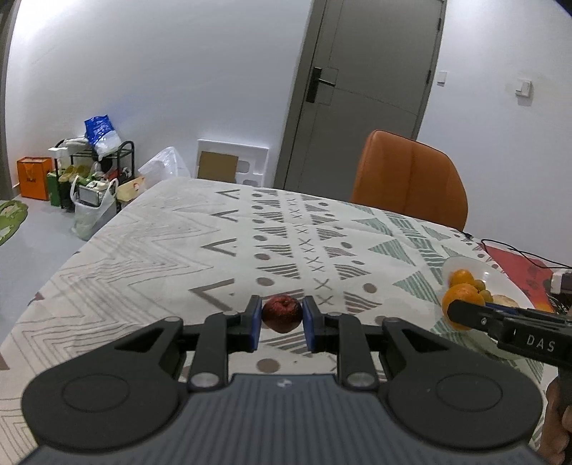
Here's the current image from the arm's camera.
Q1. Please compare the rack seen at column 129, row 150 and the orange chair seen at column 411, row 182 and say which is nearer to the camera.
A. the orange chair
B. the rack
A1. A

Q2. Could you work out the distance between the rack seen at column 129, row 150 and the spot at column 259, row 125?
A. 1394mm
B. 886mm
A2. B

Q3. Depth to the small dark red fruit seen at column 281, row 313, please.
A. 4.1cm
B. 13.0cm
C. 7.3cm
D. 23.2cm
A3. B

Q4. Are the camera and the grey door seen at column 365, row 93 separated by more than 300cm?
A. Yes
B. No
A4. B

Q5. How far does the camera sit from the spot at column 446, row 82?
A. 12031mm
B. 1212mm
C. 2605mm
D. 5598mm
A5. B

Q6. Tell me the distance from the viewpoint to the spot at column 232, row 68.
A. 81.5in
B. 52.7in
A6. B

